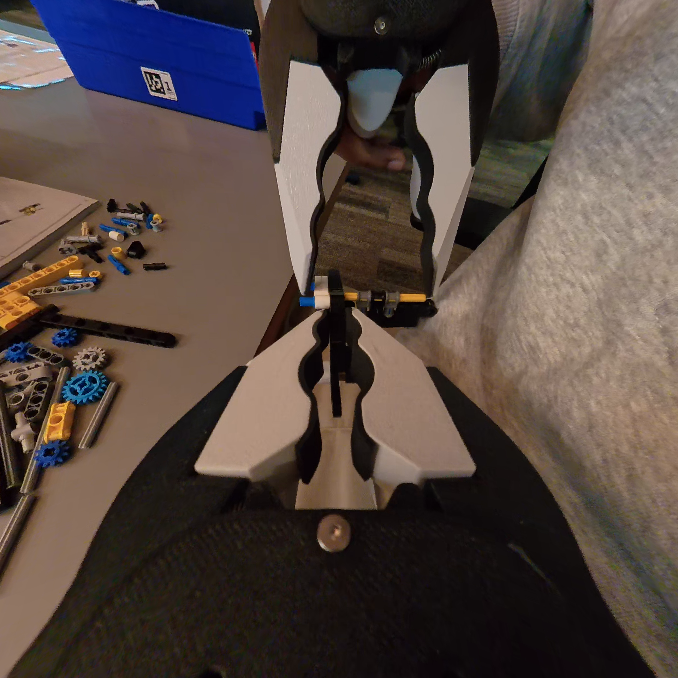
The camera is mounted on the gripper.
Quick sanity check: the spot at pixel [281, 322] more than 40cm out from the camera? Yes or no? no
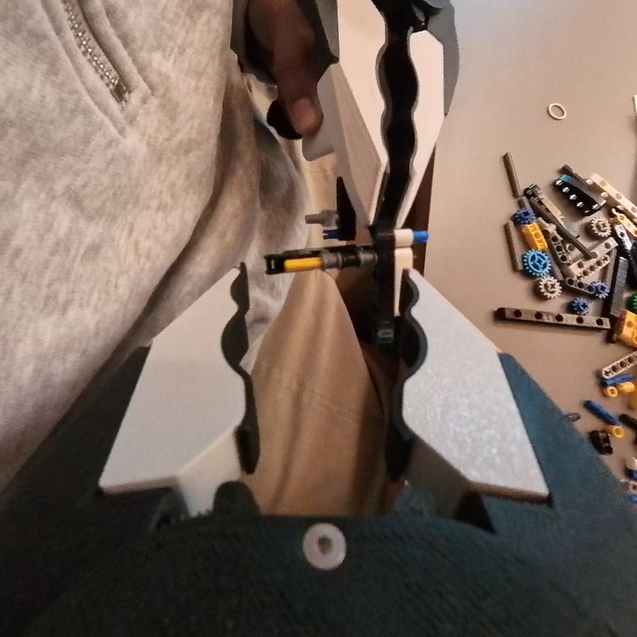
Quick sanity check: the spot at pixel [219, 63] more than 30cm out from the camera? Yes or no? no
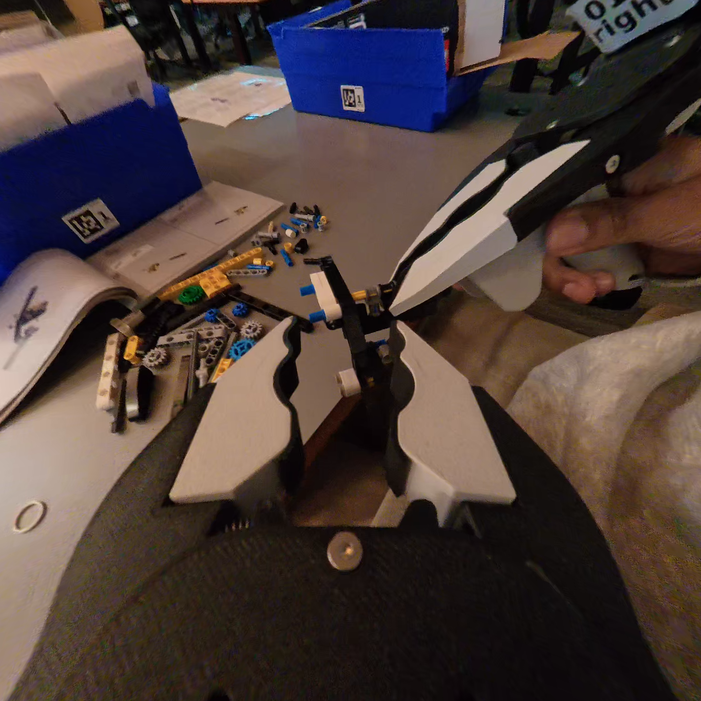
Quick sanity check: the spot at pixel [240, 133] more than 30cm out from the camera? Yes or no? yes
